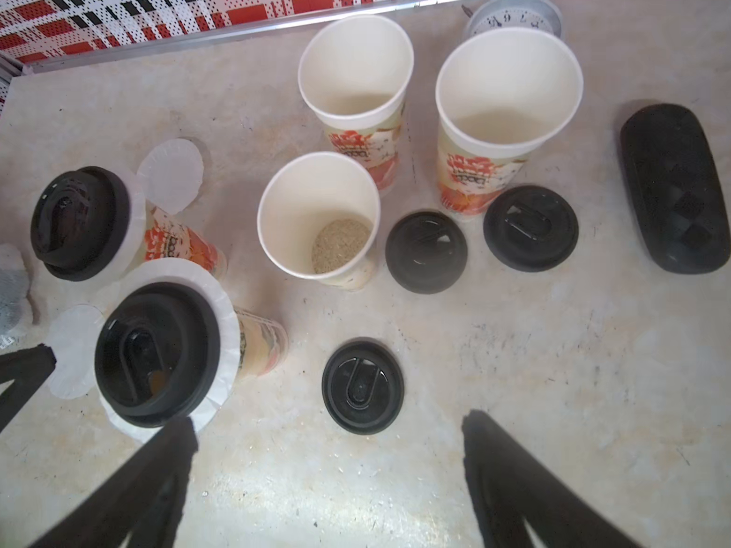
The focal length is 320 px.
Operator: Suppose the image is mirrored top-to-bottom; is the round black plastic lid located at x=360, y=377 then positioned lower in it than the cup? Format: JSON
Robot: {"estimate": "no"}
Operator: Cutting away the image from the top down, is the round black plastic lid gone before the cup? Format: JSON
Robot: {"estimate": "no"}
